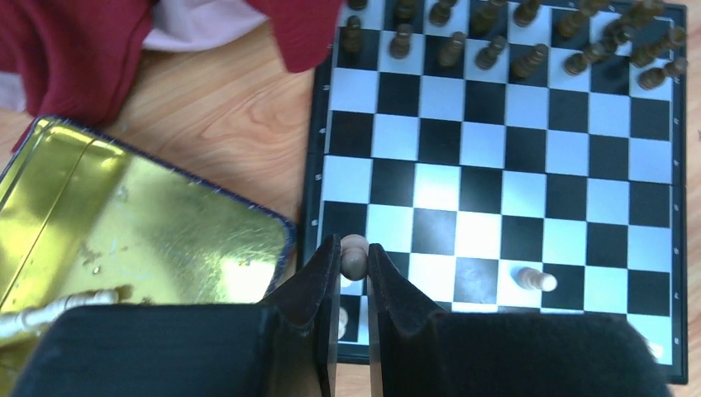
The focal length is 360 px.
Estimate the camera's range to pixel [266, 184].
approximately 0.265 meters
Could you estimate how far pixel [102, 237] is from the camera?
approximately 0.253 meters
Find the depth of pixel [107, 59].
approximately 0.225 meters
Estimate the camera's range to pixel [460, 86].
approximately 0.259 meters
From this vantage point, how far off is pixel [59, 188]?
approximately 0.245 meters
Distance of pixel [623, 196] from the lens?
approximately 0.258 meters
